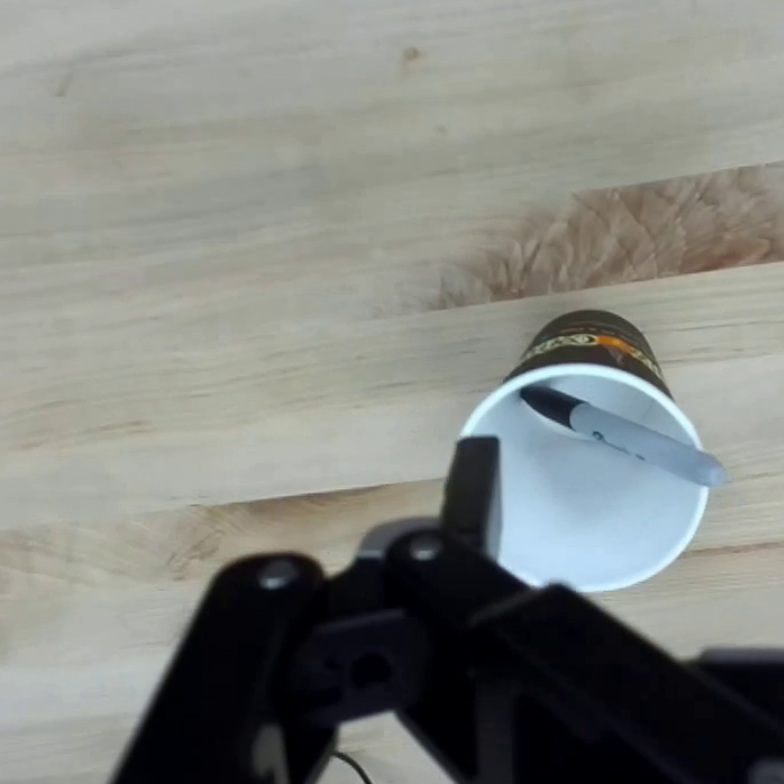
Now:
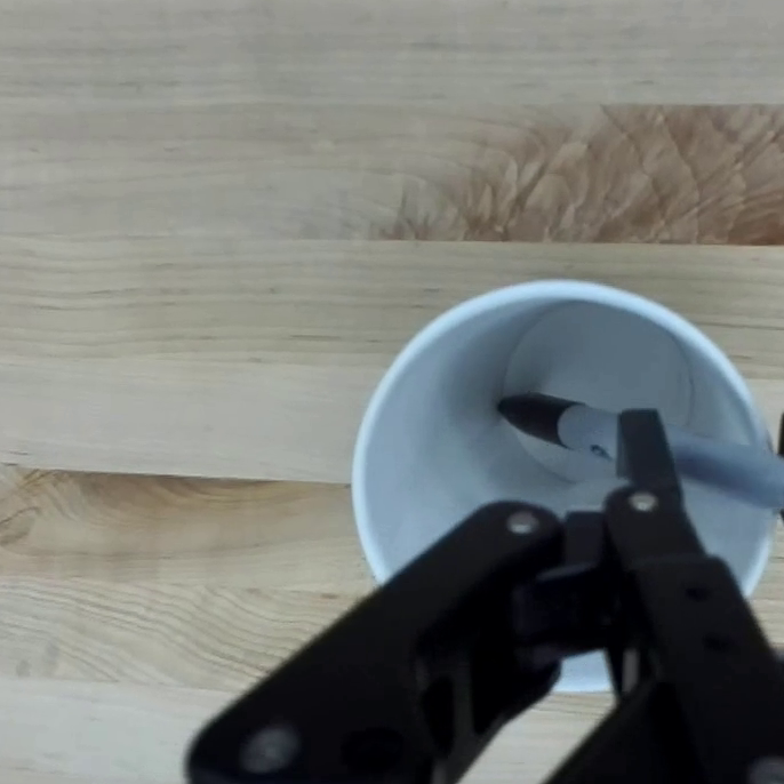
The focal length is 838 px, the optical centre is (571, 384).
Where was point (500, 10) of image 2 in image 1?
[487, 139]
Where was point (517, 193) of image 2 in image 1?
[523, 264]
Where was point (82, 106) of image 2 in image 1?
[194, 253]
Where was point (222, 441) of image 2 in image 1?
[345, 465]
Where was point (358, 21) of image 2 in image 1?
[385, 162]
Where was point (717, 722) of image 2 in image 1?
on the gripper
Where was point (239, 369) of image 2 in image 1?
[347, 415]
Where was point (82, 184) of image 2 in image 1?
[206, 307]
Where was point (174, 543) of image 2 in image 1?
[324, 538]
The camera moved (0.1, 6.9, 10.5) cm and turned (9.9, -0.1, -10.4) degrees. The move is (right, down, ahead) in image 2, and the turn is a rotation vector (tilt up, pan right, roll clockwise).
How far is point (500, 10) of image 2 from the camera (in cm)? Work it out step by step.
Same point in image 1: (487, 139)
Lens distortion: small
Without the rotation = (487, 139) rotated by (-9.9, 0.1, 10.4) degrees = (523, 279)
Parallax in y = 279 - 10 = 269 px
Pixels from centre = 279 - 384 = -105 px
Depth = (focal length * move down - pixels from centre * move ahead) / parallax = (838 * 6.9 - (-105) * 10.5) / 269 = (5782.2 - (-1102.5)) / 269 = 6884.7 / 269 = 25.6 cm
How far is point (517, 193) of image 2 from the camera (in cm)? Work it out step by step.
Same point in image 1: (523, 264)
Lens distortion: small
Without the rotation = (523, 264) rotated by (-9.9, 0.1, 10.4) degrees = (534, 402)
Parallax in y = 402 - 193 = 209 px
Pixels from centre = 402 - 384 = 18 px
Depth = (focal length * move down - pixels from centre * move ahead) / parallax = (838 * 6.9 - 18 * 10.5) / 209 = (5782.2 - 189) / 209 = 5593.2 / 209 = 26.8 cm
